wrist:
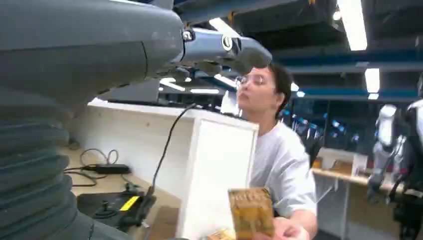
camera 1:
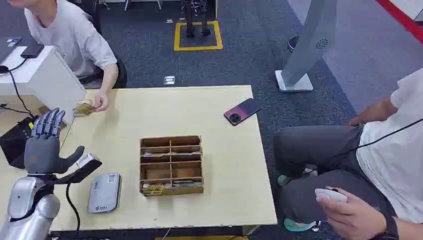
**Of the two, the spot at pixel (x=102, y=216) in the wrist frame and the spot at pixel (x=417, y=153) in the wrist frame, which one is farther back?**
the spot at pixel (x=417, y=153) in the wrist frame

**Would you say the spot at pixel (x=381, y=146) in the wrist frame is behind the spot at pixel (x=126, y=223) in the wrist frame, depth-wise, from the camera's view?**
yes

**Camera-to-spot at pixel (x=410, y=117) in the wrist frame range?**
153 centimetres

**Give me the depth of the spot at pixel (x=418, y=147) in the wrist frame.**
146 centimetres

